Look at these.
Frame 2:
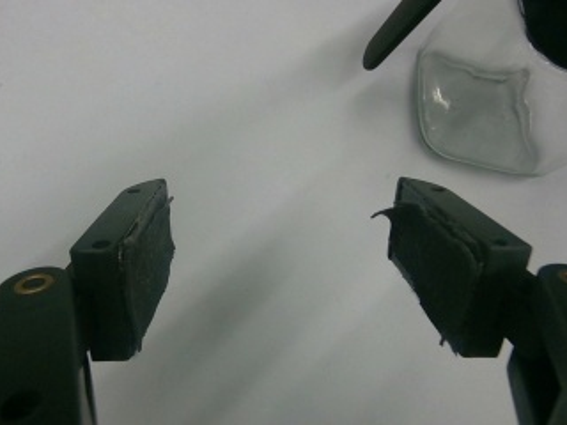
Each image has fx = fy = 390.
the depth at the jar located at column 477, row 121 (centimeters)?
20.9
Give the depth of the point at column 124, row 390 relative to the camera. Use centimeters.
12.8
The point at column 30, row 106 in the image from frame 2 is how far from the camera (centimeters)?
15.4
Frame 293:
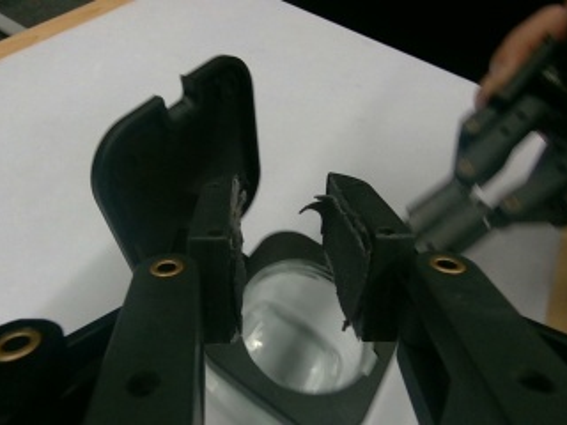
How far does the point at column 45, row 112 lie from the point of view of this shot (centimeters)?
31.6
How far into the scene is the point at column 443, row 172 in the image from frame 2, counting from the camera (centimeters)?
19.4
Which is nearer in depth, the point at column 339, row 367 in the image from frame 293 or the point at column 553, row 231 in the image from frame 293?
point at column 339, row 367 in the image from frame 293
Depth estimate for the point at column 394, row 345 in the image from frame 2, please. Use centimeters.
15.8
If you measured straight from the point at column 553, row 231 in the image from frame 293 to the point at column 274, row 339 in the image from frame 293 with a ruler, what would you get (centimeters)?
26.9
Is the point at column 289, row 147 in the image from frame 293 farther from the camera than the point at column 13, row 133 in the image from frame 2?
Yes
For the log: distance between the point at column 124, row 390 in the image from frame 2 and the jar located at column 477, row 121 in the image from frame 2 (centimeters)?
20.7
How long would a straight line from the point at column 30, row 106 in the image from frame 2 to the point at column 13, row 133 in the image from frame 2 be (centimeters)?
1.4
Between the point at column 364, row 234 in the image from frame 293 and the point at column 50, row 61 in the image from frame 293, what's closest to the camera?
point at column 364, row 234 in the image from frame 293
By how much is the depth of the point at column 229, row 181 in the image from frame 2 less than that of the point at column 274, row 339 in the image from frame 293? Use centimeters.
7.4
